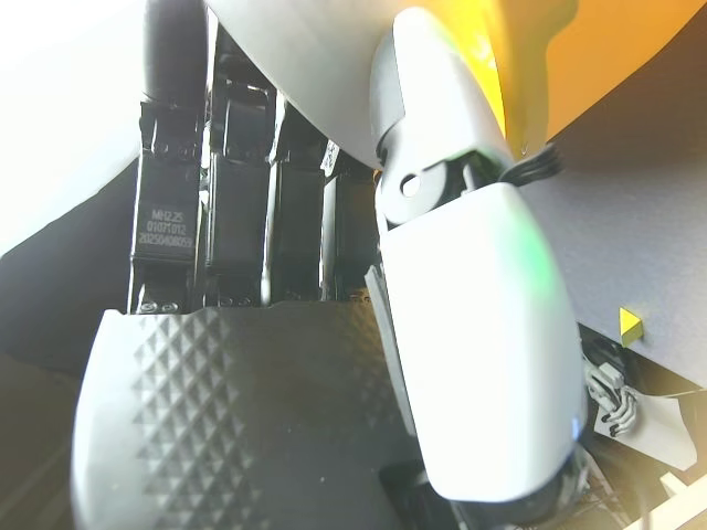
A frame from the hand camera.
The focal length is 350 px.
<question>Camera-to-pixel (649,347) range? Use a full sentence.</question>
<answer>Judging by eye, pixel (649,347) is 16 inches from the camera.</answer>
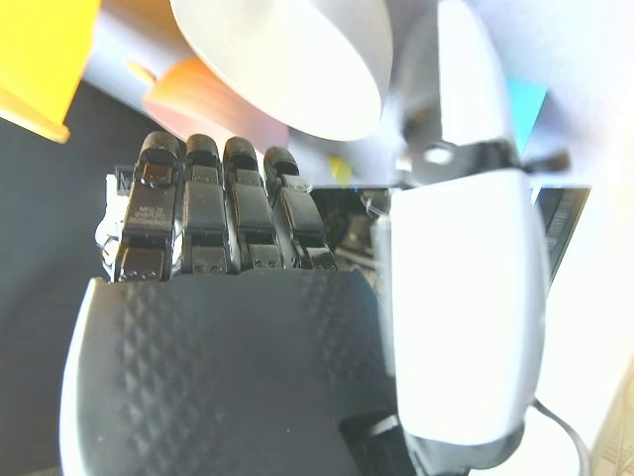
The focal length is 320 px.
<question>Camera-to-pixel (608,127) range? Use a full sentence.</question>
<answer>Judging by eye, pixel (608,127) is 7 inches from the camera.</answer>
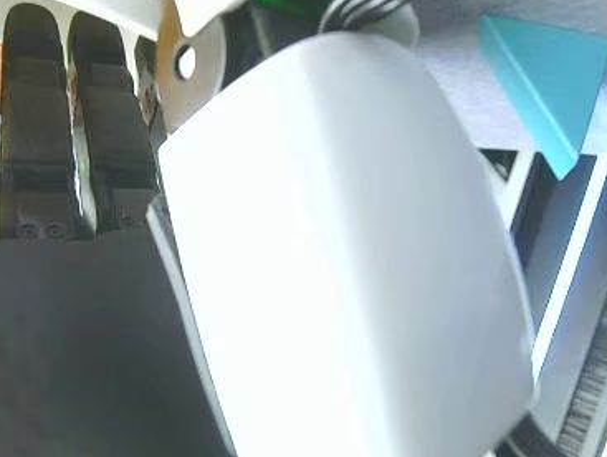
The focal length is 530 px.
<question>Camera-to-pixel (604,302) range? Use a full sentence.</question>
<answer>Judging by eye, pixel (604,302) is 19 inches from the camera.</answer>
